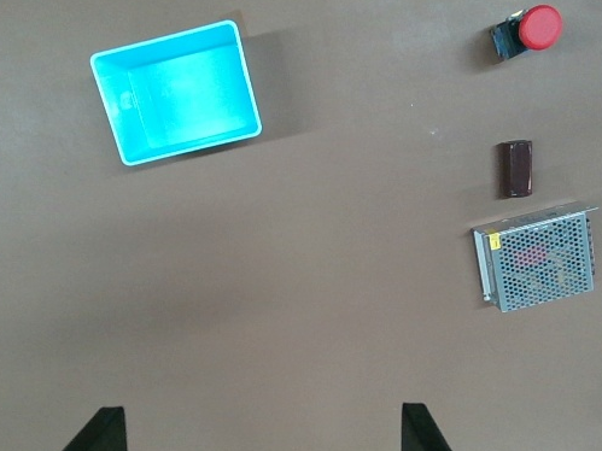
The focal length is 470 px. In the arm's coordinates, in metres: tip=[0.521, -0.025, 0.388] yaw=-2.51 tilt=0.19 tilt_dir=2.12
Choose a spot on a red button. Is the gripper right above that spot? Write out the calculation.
Red button: at (539, 29)
Where the gripper would land: (291, 199)
Error right in the picture ≈ 0.236 m
Error up in the picture ≈ 0.169 m
Picture right, in the arm's axes = (cos(yaw), sin(yaw)) = (cos(-2.51), sin(-2.51)) = (-0.807, -0.590)
Picture up, in the arm's axes = (-sin(yaw), cos(yaw)) = (0.590, -0.807)
Move = error right · picture right + error up · picture up = 0.236 · (-0.807, -0.590) + 0.169 · (0.590, -0.807) = (-0.091, -0.276) m
New position = tip + move = (0.521, -0.025) + (-0.091, -0.276) = (0.430, -0.301) m
Length of the move = √((-0.091)² + (-0.276)²) = 0.291 m
Lined up (within 0.02 m)? 0.291 ≥ 0.02, so no
